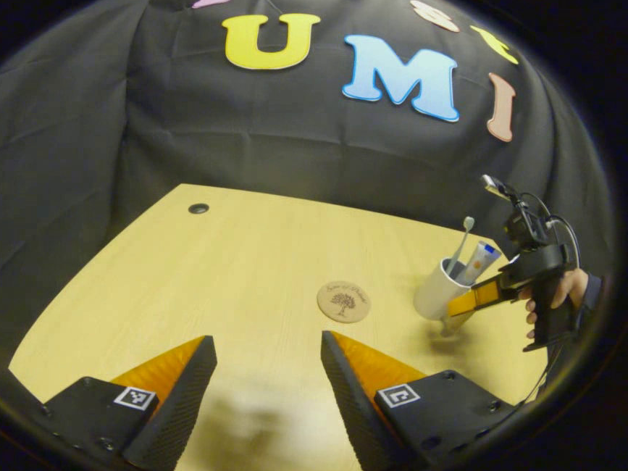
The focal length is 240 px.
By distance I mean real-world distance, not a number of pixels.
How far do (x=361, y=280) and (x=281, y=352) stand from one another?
23.5 centimetres

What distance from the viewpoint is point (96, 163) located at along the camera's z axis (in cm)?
60.1

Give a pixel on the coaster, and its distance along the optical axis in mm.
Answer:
[343, 302], 397 mm

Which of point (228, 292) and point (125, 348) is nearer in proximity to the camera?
point (125, 348)

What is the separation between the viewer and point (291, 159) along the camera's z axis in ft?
2.49

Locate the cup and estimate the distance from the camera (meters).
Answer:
(437, 293), 0.377 meters

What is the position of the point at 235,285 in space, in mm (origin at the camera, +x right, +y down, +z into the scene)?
(-135, 102, 382)

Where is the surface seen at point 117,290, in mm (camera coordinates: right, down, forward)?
(-346, 116, 294)

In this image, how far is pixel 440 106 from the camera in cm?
58.2

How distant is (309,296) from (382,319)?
5.60 inches

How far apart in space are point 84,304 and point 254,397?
0.35 metres

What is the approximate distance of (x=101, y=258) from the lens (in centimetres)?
33.9

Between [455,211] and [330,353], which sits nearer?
[330,353]

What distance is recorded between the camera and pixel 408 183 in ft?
2.55

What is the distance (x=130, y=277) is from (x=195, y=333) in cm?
19.5

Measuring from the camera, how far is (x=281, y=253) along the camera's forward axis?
487 millimetres

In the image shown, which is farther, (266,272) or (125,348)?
(266,272)

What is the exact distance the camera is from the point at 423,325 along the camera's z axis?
37.8 centimetres

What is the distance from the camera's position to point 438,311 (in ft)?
1.25
